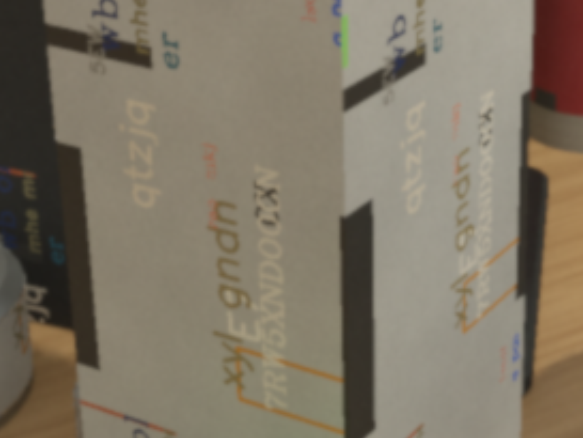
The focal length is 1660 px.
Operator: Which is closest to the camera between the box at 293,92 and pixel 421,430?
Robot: The box at 293,92
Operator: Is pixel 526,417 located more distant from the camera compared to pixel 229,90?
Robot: Yes
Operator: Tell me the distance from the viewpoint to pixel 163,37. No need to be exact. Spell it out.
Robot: Thirty centimetres
